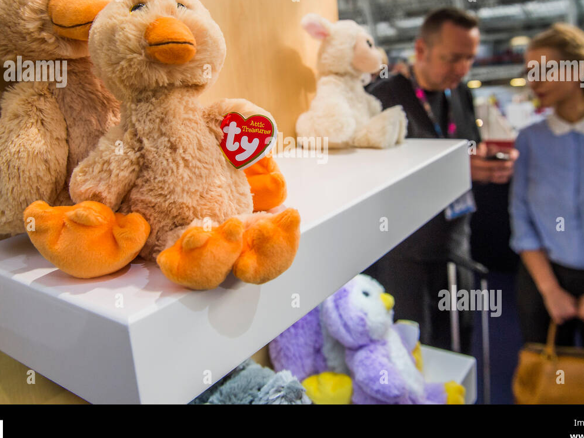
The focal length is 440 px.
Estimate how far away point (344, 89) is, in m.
1.100
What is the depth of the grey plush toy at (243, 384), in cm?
75.8
